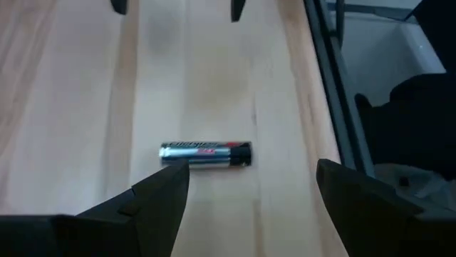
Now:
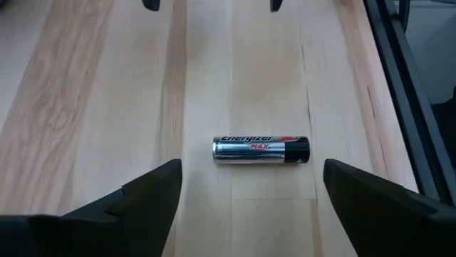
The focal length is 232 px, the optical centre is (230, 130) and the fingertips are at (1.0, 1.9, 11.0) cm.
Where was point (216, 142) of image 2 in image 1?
[165, 147]
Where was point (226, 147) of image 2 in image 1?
[174, 152]
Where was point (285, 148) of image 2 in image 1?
[230, 152]
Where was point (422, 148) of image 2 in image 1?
[351, 152]
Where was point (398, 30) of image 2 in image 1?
[335, 46]
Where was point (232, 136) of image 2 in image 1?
[180, 142]
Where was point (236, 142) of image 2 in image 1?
[183, 147]
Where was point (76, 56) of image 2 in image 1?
[12, 54]
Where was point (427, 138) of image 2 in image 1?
[355, 142]
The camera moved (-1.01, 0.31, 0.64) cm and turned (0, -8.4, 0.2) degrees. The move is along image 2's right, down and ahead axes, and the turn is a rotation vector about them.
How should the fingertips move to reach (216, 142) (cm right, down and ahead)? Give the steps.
Same point in image 1: (165, 147)
Lens distortion: small, but the parallax is too slight for a reliable depth
Depth by eye ≈ 12.0 cm
Right of the camera = (x − centre x) × depth ÷ focal length = (216 − 230) × 12.0 ÷ 232 = -0.7 cm
Down from the camera = (y − centre y) × depth ÷ focal length = (142 − 130) × 12.0 ÷ 232 = 0.6 cm
From the fingertips = (right, down, depth) − fingertips = (-0.7, 0.6, 12.0) − (1.0, 1.9, 11.0) = (-1.7, -1.3, 1.0) cm
If I closed now, would that point be between the fingertips? maybe
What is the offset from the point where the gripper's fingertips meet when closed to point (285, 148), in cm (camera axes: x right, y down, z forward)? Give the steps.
Same point in image 1: (230, 152)
Lens distortion: small
With the camera's turn undone = (230, 152) rotated by (0, 8.4, -0.2) degrees = (264, 152)
Disparity in x = 264 − 285 = -21 px
Pixels from centre = 264 − 230 = 34 px
Depth = (focal length × move right − pixels from centre × move ahead) ÷ disparity = (232 × (-1.01) − 34 × 0.64) ÷ (-21) = (-234.32 − 21.76) ÷ (-21) = -256.08 ÷ (-21) = 12.2 cm
Right of the camera = (x − centre x) × depth ÷ focal length = (285 − 230) × 12.2 ÷ 232 = 2.9 cm
Down from the camera = (y − centre y) × depth ÷ focal length = (148 − 130) × 12.2 ÷ 232 = 0.9 cm
From the fingertips = (right, down, depth) − fingertips = (2.9, 0.9, 12.2) − (1.0, 1.9, 11.0) = (1.9, -1.0, 1.2) cm
If I closed now, would that point be between the fingertips? no
